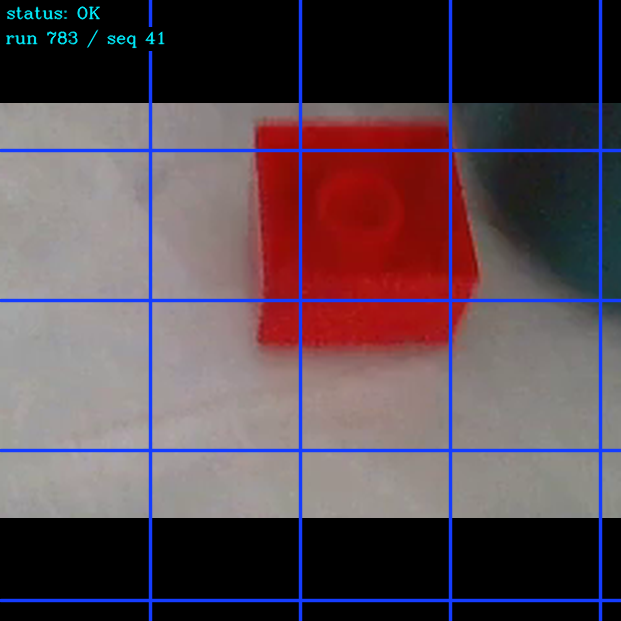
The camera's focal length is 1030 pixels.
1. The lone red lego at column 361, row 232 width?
3.3 cm
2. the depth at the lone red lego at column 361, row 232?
15.6 cm
